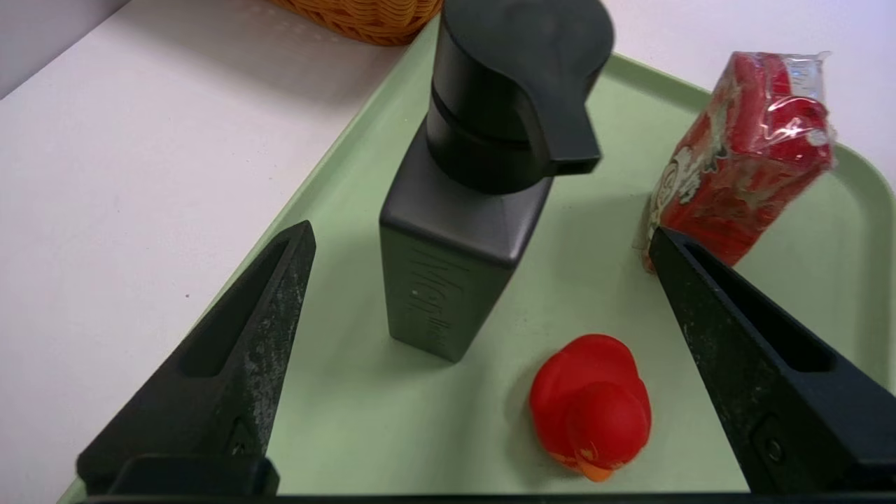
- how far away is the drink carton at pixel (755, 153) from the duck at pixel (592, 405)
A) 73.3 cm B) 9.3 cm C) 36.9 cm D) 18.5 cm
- B) 9.3 cm
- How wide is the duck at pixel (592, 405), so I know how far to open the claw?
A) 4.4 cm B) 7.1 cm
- A) 4.4 cm
